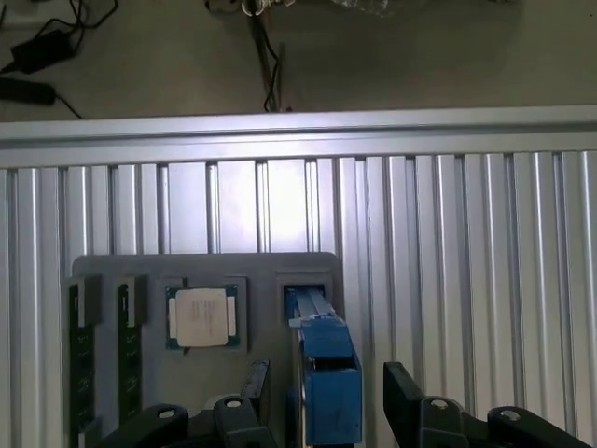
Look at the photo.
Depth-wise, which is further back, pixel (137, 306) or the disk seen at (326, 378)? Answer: pixel (137, 306)
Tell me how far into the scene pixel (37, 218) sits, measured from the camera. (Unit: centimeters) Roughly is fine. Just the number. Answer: 29
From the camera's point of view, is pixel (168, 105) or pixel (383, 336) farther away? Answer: pixel (168, 105)
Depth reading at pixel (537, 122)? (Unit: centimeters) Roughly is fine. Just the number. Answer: 30
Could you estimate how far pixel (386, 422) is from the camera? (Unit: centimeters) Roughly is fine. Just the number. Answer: 29
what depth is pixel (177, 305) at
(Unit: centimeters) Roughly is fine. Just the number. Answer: 27
